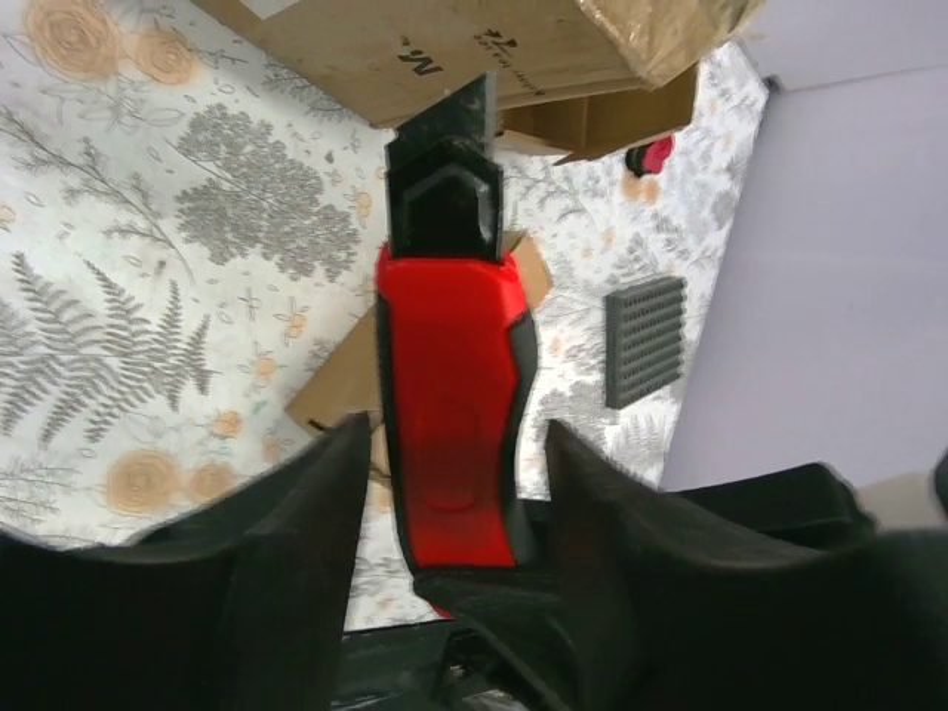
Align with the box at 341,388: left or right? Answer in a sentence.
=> I'm going with left.
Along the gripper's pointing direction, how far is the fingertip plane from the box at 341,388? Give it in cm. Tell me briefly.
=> 14.4 cm more.
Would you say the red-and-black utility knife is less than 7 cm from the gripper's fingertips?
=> yes
